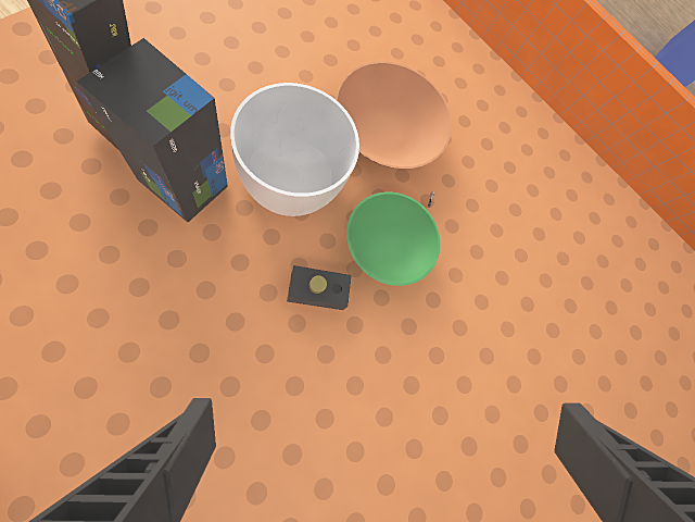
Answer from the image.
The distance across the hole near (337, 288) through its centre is 1.2 cm.
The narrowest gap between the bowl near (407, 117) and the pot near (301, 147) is 1.0 cm.
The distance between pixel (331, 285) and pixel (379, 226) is 11.5 cm.
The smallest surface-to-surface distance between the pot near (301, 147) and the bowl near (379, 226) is 2.8 cm.
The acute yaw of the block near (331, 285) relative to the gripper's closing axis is 6°.
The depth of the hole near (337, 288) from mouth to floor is 0.4 cm.
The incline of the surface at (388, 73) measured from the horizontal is 55°.
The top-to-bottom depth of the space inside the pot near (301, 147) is 8.6 cm.
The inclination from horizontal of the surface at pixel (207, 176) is 90°.
